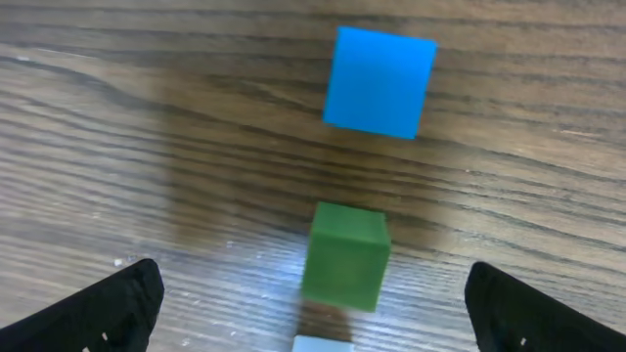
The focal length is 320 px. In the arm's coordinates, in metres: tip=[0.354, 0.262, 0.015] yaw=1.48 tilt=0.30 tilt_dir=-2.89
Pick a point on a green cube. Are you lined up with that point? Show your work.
Green cube: at (348, 238)
Spot straight below the gripper: (313, 273)
Gap right in the picture ≈ 0.011 m
Gap up in the picture ≈ 0.012 m
Picture right, in the arm's axes = (cos(yaw), sin(yaw)) = (cos(1.48), sin(1.48)) = (0.091, 0.996)
Picture up, in the arm's axes = (-sin(yaw), cos(yaw)) = (-0.996, 0.091)
Move = gap right * picture right + gap up * picture up = 0.011 * (0.091, 0.996) + 0.012 * (-0.996, 0.091) = (-0.011, 0.012) m
Target = tip + move = (0.354, 0.262) + (-0.011, 0.012) = (0.343, 0.274) m
Length of the move = sqrt((-0.011)^2 + 0.012^2) = 0.016 m
Lined up (within 0.02 m)? 0.016 < 0.02, so yes
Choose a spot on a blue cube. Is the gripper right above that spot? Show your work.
Blue cube: at (383, 62)
Spot straight below the gripper: (313, 273)
Gap right in the picture ≈ 0.017 m
Gap up in the picture ≈ 0.064 m
Picture right, in the arm's axes = (cos(yaw), sin(yaw)) = (cos(1.48), sin(1.48)) = (0.091, 0.996)
Picture up, in the arm's axes = (-sin(yaw), cos(yaw)) = (-0.996, 0.091)
Move = gap right * picture right + gap up * picture up = 0.017 * (0.091, 0.996) + 0.064 * (-0.996, 0.091) = (-0.062, 0.023) m
Target = tip + move = (0.354, 0.262) + (-0.062, 0.023) = (0.292, 0.285) m
Length of the move = sqrt((-0.062)^2 + 0.023^2) = 0.066 m
Lined up (within 0.02 m)? 0.066 >= 0.02, so no
